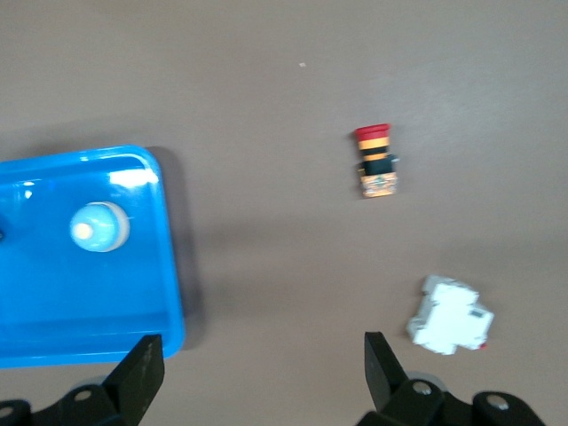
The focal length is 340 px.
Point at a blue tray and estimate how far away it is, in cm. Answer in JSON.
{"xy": [77, 305], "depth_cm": 45.7}
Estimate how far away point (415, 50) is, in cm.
37.8
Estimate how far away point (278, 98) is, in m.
0.40
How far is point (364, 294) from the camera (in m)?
0.42
